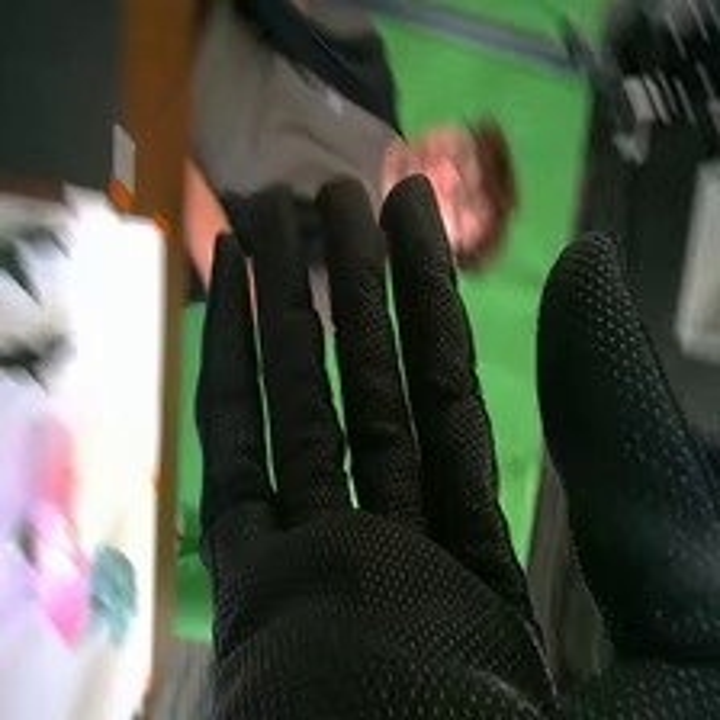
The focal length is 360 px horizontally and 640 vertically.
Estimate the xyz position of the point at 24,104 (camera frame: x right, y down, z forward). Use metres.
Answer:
(-0.197, -0.083, 0.210)

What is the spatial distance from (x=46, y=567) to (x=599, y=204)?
10.007 ft

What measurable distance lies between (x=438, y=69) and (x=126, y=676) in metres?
1.317

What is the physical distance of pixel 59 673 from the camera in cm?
26.8

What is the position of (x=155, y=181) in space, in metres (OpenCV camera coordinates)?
(-0.200, -0.096, 0.348)

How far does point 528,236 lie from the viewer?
138.9 centimetres

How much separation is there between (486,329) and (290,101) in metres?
0.917

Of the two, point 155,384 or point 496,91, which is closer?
point 155,384

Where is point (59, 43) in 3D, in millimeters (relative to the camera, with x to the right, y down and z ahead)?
(-194, -113, 230)

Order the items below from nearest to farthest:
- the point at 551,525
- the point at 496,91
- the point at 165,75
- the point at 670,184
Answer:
the point at 165,75
the point at 496,91
the point at 670,184
the point at 551,525

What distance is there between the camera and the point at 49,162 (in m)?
0.228

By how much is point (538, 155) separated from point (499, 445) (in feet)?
2.101

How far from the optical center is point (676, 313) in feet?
6.544

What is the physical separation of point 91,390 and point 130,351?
0.049 m

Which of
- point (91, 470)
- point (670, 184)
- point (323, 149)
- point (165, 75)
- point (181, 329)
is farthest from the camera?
point (670, 184)

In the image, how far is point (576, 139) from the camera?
1.370 m

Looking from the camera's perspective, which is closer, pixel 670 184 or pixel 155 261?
pixel 155 261

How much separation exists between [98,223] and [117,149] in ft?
0.132

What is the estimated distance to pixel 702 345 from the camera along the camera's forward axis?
171.5cm

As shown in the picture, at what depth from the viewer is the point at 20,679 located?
0.236 metres

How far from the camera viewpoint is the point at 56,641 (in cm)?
26.2

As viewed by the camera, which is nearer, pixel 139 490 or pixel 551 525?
pixel 139 490

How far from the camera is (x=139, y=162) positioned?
320 mm
